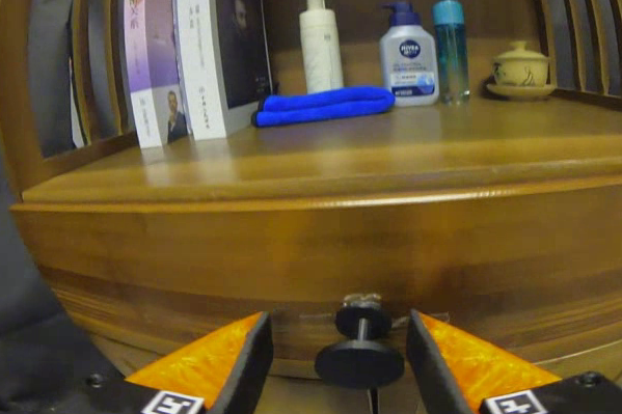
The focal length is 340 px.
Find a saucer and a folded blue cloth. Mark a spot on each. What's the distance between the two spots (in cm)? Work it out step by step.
Saucer: pixel (520, 91), depth ≈ 34.2 cm
Folded blue cloth: pixel (325, 105), depth ≈ 30.9 cm
Gap across the image ≈ 22.3 cm
Depth gap = 34.2 − 30.9 = 3.3 cm
Distance = √(gap across the image² + depth gap²) = √(22.3² + 3.3²) = 22.5 cm
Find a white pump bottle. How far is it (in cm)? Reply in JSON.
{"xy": [320, 34], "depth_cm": 33.8}
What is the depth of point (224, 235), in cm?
14.6
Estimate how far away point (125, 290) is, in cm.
16.8
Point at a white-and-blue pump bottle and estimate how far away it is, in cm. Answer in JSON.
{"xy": [407, 56], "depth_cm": 32.7}
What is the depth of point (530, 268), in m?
0.137
